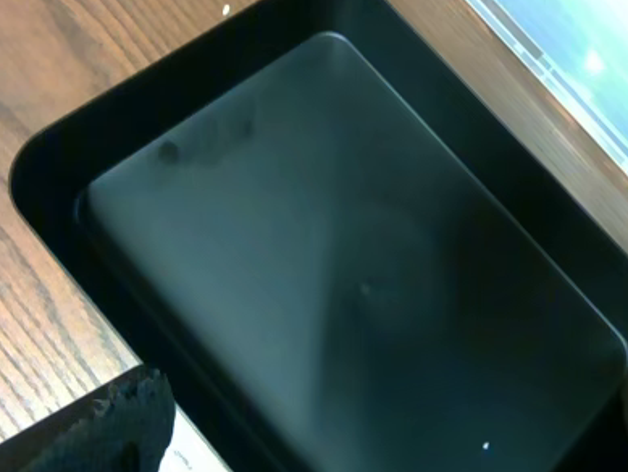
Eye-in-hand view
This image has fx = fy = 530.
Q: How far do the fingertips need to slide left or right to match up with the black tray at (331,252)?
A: Something like 3.0 cm left.
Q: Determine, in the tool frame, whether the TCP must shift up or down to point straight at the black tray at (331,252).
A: Shift down.
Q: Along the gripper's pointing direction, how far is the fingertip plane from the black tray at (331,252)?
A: Close to 15.0 cm.
